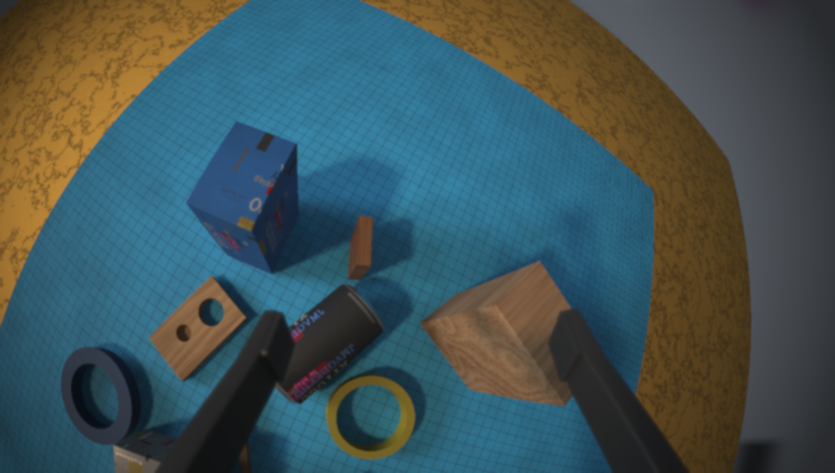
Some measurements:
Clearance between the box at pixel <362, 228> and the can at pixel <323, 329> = 13 mm
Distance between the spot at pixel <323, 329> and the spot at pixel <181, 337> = 174 mm
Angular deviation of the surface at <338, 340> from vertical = 77°
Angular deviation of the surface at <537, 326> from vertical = 90°
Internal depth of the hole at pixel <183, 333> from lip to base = 10 mm
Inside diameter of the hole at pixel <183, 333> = 19 mm
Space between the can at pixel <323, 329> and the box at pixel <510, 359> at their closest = 52 mm
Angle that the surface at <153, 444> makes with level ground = 90°
